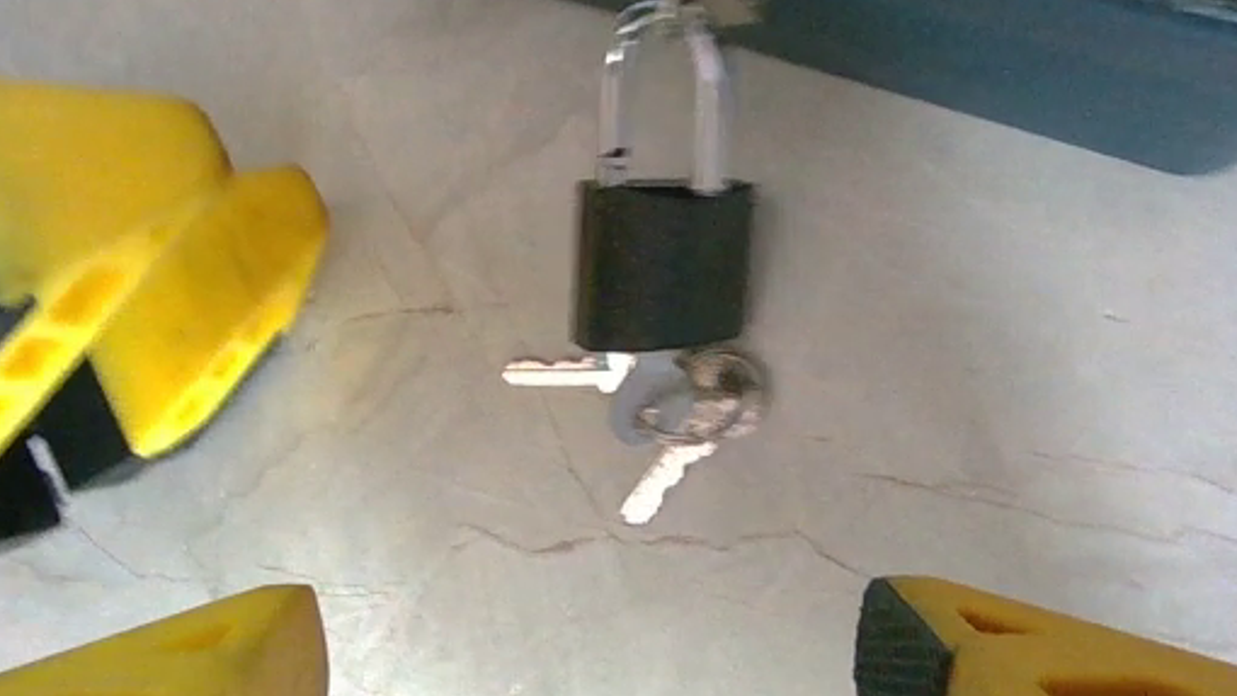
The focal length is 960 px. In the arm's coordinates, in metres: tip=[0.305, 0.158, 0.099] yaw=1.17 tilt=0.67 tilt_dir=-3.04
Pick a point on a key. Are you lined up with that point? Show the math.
Key: pixel (660, 474)
Where the gripper would land, going straight down: (761, 519)
Error right in the image ≈ -0.019 m
Error up in the image ≈ 0.008 m
Image right, in the arm's axes = (cos(yaw), sin(yaw)) = (cos(1.17), sin(1.17)) = (0.390, 0.921)
Image up, in the arm's axes = (-sin(yaw), cos(yaw)) = (-0.921, 0.390)
Move = error right × image right + error up × image up = -0.019 × (0.390, 0.921) + 0.008 × (-0.921, 0.390) = (-0.015, -0.014) m
New position = tip + move = (0.305, 0.158) + (-0.015, -0.014) = (0.290, 0.144) m
Distance to move = √((-0.015)² + (-0.014)²) = 0.021 m
Lined up (within 0.02 m)? 0.021 ≥ 0.02, so no
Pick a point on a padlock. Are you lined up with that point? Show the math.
Padlock: pixel (660, 263)
Where the gripper would land, going straight down: (761, 519)
Error right in the image ≈ -0.011 m
Error up in the image ≈ 0.045 m
Image right, in the arm's axes = (cos(yaw), sin(yaw)) = (cos(1.17), sin(1.17)) = (0.390, 0.921)
Image up, in the arm's axes = (-sin(yaw), cos(yaw)) = (-0.921, 0.390)
Move = error right × image right + error up × image up = -0.011 × (0.390, 0.921) + 0.045 × (-0.921, 0.390) = (-0.046, 0.007) m
New position = tip + move = (0.305, 0.158) + (-0.046, 0.007) = (0.259, 0.165) m
Distance to move = √((-0.046)² + 0.007²) = 0.047 m
Lined up (within 0.02 m)? 0.047 ≥ 0.02, so no
